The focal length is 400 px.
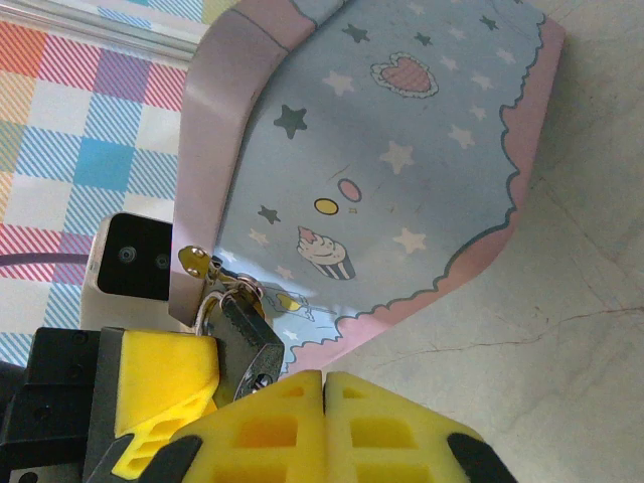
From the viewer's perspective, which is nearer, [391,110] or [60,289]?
[391,110]

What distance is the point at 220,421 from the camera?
68mm

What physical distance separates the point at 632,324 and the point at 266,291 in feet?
0.361

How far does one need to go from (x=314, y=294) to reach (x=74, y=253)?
689 mm

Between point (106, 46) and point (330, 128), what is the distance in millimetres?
820

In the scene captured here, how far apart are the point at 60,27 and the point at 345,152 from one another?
0.840 metres

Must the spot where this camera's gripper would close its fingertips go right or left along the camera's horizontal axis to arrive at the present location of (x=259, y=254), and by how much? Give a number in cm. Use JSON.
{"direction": "left", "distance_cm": 2.0}

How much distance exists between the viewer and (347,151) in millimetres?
95

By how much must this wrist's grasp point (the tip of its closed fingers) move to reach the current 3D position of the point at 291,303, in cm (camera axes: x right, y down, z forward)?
(-1.1, -1.4, 4.5)

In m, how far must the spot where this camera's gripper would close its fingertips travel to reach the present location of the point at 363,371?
0.179

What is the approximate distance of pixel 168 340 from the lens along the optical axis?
132 millimetres

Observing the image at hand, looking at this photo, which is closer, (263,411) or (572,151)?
(263,411)

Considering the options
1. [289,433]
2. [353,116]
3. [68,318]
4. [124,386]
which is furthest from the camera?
[68,318]

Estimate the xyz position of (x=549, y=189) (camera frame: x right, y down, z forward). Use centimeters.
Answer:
(8.5, -1.9, 14.3)

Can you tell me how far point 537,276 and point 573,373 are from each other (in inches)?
1.37

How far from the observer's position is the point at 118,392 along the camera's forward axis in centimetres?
12.5

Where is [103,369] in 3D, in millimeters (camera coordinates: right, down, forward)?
(-79, 47, 144)

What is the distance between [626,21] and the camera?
125 millimetres

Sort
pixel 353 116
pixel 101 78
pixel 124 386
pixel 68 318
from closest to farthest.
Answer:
pixel 353 116, pixel 124 386, pixel 68 318, pixel 101 78

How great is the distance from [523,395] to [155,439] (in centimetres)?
12.7

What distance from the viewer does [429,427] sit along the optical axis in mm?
66

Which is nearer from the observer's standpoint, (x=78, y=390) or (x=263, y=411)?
(x=263, y=411)

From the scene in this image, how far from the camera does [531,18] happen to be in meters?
0.142

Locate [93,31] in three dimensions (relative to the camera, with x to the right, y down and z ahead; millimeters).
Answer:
(-405, -381, 706)

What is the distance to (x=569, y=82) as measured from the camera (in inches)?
5.57

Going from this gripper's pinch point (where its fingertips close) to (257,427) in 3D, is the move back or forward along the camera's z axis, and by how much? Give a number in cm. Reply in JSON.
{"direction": "back", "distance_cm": 2.1}

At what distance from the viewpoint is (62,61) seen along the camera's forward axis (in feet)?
2.306
